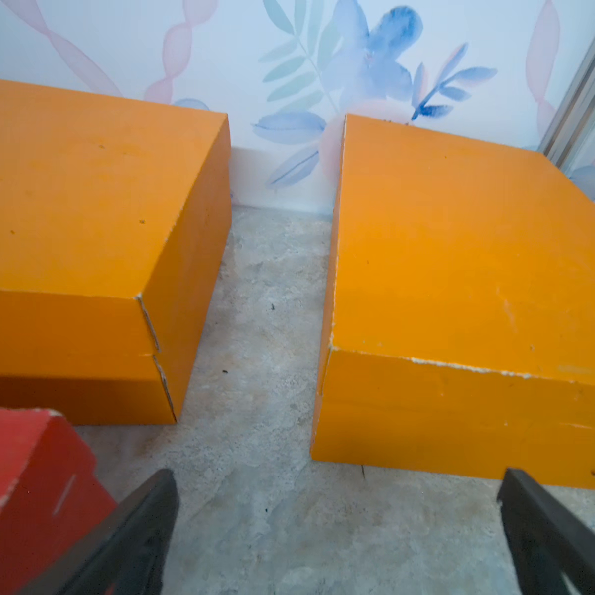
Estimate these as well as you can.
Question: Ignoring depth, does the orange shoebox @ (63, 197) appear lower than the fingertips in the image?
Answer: Nope.

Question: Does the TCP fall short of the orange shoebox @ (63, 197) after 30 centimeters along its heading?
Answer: Nope.

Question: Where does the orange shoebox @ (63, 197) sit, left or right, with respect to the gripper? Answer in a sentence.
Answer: To line up with the orange shoebox @ (63, 197), the gripper must shift left.

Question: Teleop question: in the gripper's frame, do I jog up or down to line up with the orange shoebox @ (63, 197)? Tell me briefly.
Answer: It's up.

